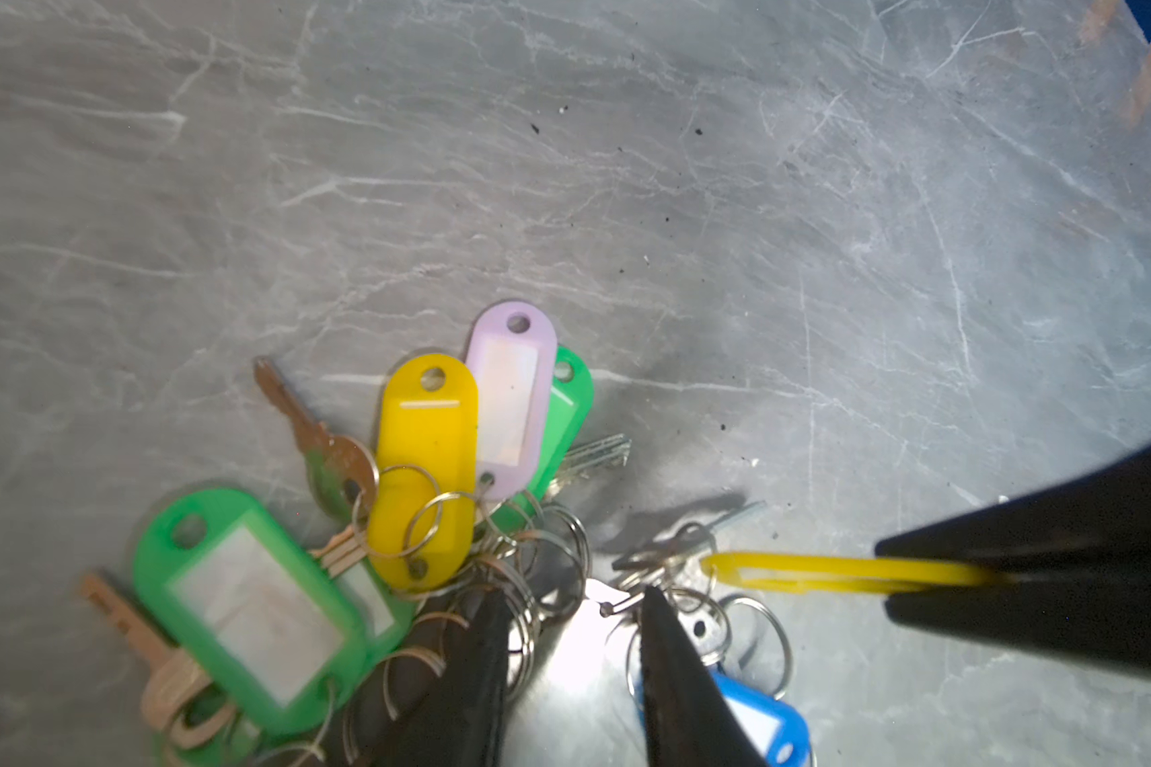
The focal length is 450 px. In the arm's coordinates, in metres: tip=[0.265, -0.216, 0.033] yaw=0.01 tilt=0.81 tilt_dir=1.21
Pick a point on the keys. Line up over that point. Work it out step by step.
Keys: at (428, 462)
Where the gripper would land: (541, 596)
Offset right in the image ≈ -0.031 m
Offset up in the image ≈ 0.029 m
Image right, in the arm's axes = (cos(yaw), sin(yaw)) = (cos(0.01), sin(0.01)) = (1.000, 0.010)
Image up, in the arm's axes = (-sin(yaw), cos(yaw)) = (-0.010, 1.000)
Move = offset right · image right + offset up · image up = -0.031 · (1.000, 0.010) + 0.029 · (-0.010, 1.000) = (-0.031, 0.029) m
Target = tip + move = (0.265, -0.216) + (-0.031, 0.029) = (0.234, -0.187) m
Length of the move = √((-0.031)² + 0.029²) = 0.042 m
Already lined up (within 0.02 m)? 0.042 ≥ 0.02, so no
